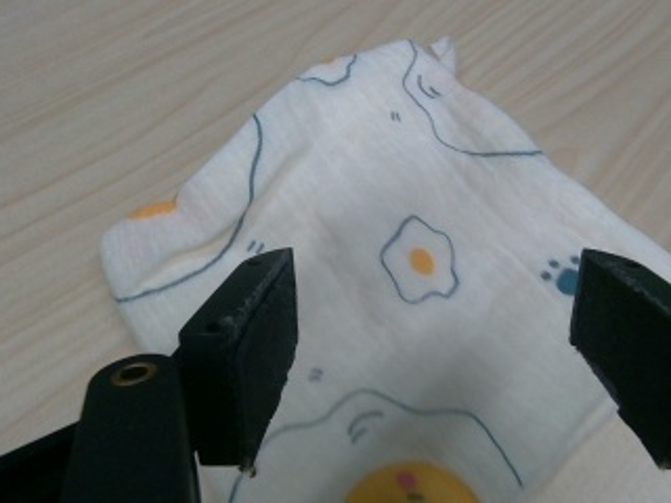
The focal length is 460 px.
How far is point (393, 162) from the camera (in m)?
0.18
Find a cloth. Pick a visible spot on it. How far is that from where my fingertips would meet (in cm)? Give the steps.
Where the fingertips would meet: pixel (435, 281), depth ≈ 11.4 cm
Cloth: pixel (378, 172), depth ≈ 17.5 cm
Ahead = object depth − fingertip depth = 17.5 − 11.4 = 6.1 cm
Right of the fingertips ≈ -1.7 cm
Down from the fingertips ≈ -3.8 cm
Total distance = √(ahead² + right² + down²) = √(6.1² + (-1.7)² + (-3.8)²) = 7.4 cm
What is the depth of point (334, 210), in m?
0.17
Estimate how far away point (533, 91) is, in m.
0.21
